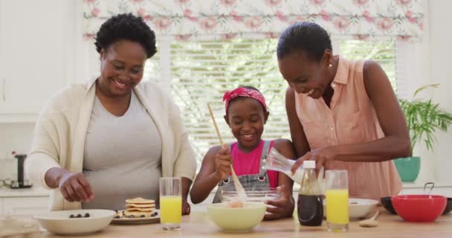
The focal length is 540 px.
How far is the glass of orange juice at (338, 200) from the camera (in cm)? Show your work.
Edges: (336, 169), (337, 231)
Actual span across the line of sight ~ 17.2 cm
Span in the image = sqrt((337 - 336)**2 + (231 - 169)**2) = 62 px
Depth = focal length * actual span / span in the image = 540 * 17.2 / 62 = 149.8 cm
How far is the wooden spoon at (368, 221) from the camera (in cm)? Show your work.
Edges: (359, 225), (379, 212)
Actual span across the line of sight ~ 7.0 cm
Span in the image = sqrt((379 - 359)**2 + (225 - 212)**2) = 24 px
Depth = focal length * actual span / span in the image = 540 * 7.0 / 24 = 157.5 cm
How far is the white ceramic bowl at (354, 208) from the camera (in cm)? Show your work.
Edges: (323, 203), (378, 203)
Actual span across the line of sight ~ 17.1 cm
Span in the image = 378 - 323 = 55 px
Depth = focal length * actual span / span in the image = 540 * 17.1 / 55 = 167.9 cm
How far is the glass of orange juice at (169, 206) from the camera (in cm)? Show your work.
Edges: (170, 177), (170, 229)
Actual span across the line of sight ~ 15.3 cm
Span in the image = 229 - 177 = 52 px
Depth = focal length * actual span / span in the image = 540 * 15.3 / 52 = 158.9 cm
